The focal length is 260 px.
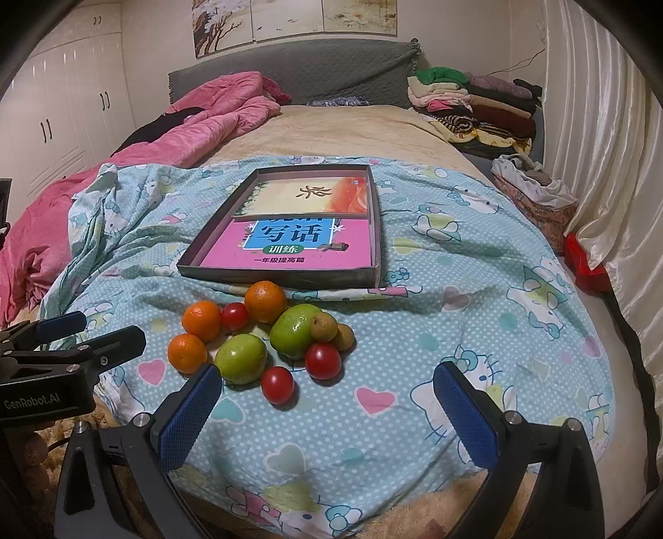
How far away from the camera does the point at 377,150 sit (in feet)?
2.035

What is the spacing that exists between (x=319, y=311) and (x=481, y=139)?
1.637 m

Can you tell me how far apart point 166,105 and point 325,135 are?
2262mm

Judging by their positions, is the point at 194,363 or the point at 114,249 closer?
the point at 194,363

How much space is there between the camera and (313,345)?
20.9 centimetres

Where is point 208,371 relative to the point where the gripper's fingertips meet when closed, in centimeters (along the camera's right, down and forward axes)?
(-5.4, -0.1, -3.0)

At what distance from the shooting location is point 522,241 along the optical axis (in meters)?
0.304

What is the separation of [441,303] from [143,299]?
32.4 centimetres

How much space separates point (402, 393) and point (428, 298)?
0.094 m

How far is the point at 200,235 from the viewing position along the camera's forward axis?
0.304 meters

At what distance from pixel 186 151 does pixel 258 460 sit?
29.95 inches

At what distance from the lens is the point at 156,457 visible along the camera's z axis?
4.9cm

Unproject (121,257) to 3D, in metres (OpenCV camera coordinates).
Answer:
(-0.351, -0.056, 0.322)

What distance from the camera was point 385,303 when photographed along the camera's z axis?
24.4 cm

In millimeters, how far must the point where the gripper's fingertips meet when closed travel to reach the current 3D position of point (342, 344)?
87

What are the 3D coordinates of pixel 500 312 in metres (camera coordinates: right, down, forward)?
(0.187, 0.024, 0.232)

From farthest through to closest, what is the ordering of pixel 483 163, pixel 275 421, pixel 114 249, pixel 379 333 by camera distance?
pixel 483 163 > pixel 114 249 > pixel 379 333 > pixel 275 421

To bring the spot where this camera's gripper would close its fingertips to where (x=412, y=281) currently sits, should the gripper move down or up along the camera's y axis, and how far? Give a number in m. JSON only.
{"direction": "up", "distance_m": 0.046}

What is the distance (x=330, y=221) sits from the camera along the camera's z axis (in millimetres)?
348

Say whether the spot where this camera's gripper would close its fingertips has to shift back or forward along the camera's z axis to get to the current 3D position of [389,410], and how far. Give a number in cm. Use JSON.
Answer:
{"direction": "forward", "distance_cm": 4.9}

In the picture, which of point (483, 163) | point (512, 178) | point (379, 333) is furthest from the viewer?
point (483, 163)

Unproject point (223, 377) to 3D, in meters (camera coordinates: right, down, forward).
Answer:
(-0.090, 0.074, 0.194)

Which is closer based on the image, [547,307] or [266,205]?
[547,307]

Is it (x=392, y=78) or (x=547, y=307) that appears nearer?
(x=547, y=307)

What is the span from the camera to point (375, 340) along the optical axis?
0.223 meters

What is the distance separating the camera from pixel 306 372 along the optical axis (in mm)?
215

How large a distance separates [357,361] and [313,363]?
0.039m
